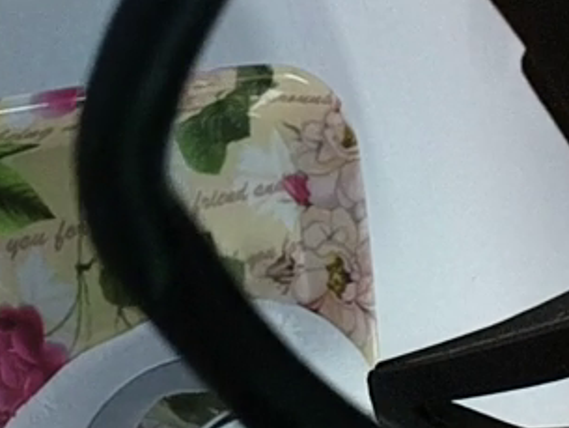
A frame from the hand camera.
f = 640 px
Q1. Could you check if the surface at (x=94, y=273) is closer to the camera than 20 cm? (Y/N)
A1. Y

Q2. Is the surface at (x=263, y=157) more remote from the camera than the surface at (x=471, y=90)? (Y/N)
A2. N

Q3. How far from the camera would you say the surface at (x=202, y=139) is?
A3. 15.1 cm

Q4. Need depth of the surface at (x=444, y=361) from the camera.
A4. 11.8 cm

Q5. The surface at (x=523, y=270): more than 50 cm from the lens or not? (Y/N)
A5. N

